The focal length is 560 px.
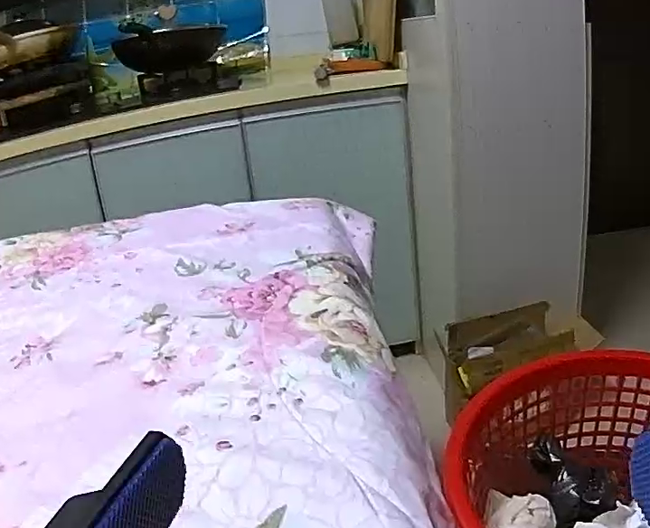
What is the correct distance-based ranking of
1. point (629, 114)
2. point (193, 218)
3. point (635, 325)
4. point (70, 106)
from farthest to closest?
point (629, 114) > point (635, 325) > point (70, 106) > point (193, 218)

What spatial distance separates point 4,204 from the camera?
1.20 meters

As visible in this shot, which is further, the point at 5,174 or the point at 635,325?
the point at 635,325

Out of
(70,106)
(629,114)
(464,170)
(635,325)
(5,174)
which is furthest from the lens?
(629,114)

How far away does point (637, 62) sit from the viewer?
1.90m

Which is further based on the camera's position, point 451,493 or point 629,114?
point 629,114

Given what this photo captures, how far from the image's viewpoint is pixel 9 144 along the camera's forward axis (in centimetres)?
116.3

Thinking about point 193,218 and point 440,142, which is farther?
point 440,142

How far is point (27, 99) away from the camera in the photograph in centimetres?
122.2

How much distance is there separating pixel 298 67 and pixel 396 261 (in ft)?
2.19

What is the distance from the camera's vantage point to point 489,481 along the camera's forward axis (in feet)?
1.06

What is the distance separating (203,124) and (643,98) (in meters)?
1.79

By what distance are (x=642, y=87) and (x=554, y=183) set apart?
4.288 feet

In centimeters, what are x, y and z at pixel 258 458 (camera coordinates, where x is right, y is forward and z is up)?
(-3.6, 26.9, -9.7)

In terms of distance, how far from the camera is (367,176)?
1.32 meters

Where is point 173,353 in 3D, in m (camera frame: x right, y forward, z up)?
(-0.108, 0.378, -0.062)

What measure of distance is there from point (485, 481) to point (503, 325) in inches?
36.32

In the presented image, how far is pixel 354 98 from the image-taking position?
1243 mm

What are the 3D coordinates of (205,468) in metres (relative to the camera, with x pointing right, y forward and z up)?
(-0.063, 0.267, -0.103)

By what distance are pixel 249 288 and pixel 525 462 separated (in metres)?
0.25

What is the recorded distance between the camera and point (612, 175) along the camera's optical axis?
6.851 ft

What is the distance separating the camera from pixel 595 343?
1.08 metres

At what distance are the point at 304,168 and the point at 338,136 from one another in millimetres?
110
